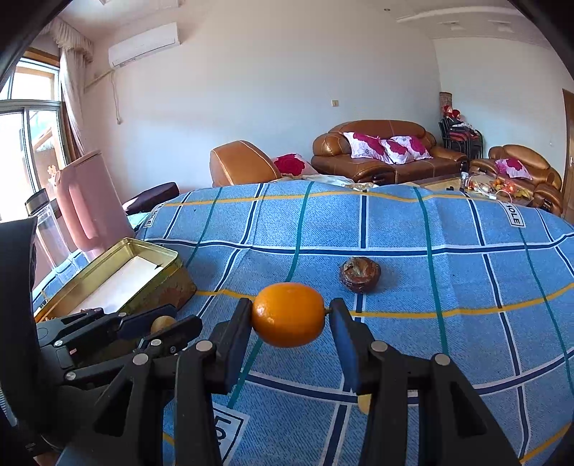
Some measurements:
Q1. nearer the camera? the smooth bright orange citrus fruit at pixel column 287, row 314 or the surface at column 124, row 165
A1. smooth bright orange citrus fruit at pixel column 287, row 314

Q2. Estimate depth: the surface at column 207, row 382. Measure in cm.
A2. 6.3

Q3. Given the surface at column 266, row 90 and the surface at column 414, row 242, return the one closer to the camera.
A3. surface at column 414, row 242

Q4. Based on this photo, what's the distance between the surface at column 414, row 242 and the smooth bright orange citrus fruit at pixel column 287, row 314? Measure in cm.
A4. 19.2

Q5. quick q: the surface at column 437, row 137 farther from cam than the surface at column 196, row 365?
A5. Yes

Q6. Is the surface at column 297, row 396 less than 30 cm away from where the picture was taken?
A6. Yes

